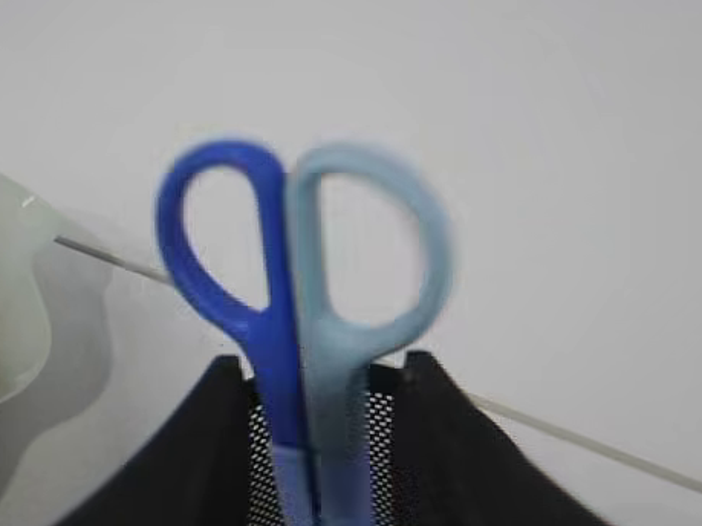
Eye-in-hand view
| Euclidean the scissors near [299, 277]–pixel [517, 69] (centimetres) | 39.4 |
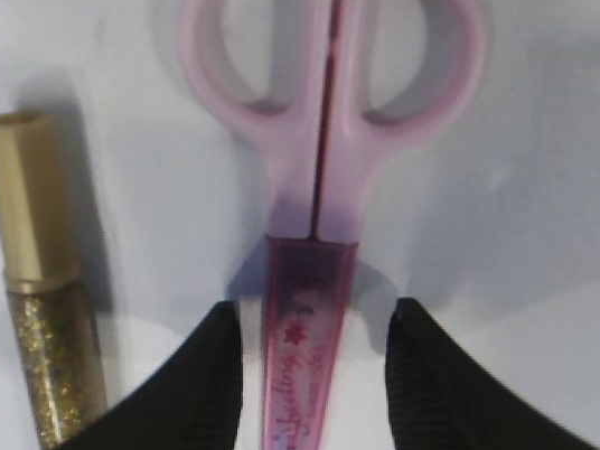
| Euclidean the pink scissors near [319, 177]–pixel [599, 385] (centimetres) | 8.3 |
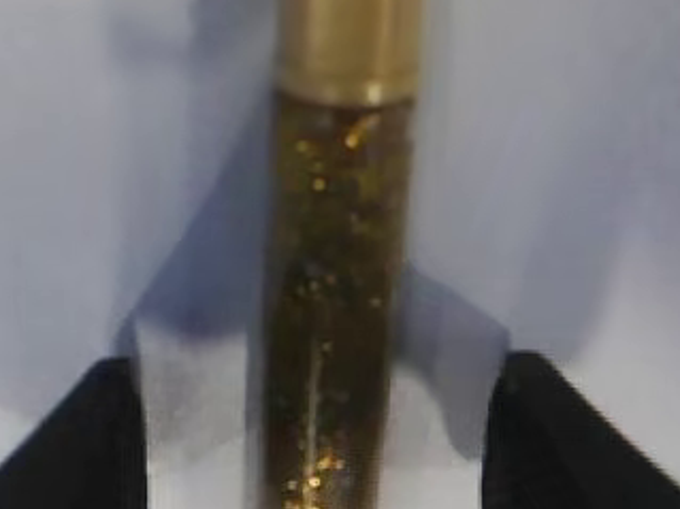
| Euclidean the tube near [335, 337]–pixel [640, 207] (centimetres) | 3.6 |
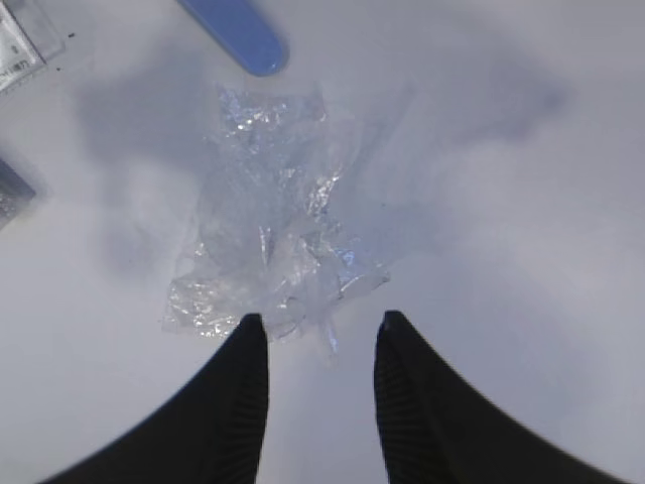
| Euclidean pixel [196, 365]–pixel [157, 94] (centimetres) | 10.6 |
